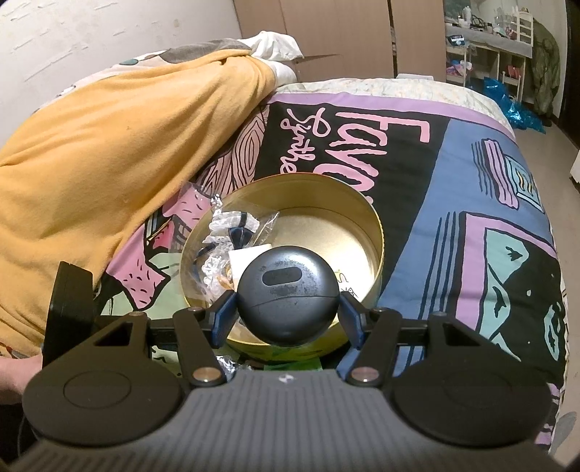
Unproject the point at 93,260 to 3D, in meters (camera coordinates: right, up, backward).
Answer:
(-0.386, -0.058, -0.437)

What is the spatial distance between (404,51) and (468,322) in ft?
6.669

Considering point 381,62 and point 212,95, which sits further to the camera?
point 381,62

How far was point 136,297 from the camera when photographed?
16.72 inches

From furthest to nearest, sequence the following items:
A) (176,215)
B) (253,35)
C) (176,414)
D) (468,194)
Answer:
1. (253,35)
2. (176,215)
3. (468,194)
4. (176,414)

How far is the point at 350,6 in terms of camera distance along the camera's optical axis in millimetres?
1423

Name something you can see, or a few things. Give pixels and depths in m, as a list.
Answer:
- yellow blanket (109,163): 0.441 m
- bedspread (471,218): 0.362 m
- tin (363,218): 0.382 m
- dark grey round case (288,294): 0.123 m

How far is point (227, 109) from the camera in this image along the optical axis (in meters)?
0.628

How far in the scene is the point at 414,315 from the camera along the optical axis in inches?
11.88

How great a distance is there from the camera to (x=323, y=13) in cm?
152.8

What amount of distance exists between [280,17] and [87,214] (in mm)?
2093

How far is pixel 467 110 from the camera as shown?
0.572 meters

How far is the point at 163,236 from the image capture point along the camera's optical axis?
0.500 meters

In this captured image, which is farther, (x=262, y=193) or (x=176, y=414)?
(x=262, y=193)

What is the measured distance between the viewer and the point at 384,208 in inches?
17.02

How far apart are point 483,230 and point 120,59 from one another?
5.266ft

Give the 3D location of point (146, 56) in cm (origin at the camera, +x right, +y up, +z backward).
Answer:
(-46.3, 57.8, -66.8)

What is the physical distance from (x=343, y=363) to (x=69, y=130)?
687mm
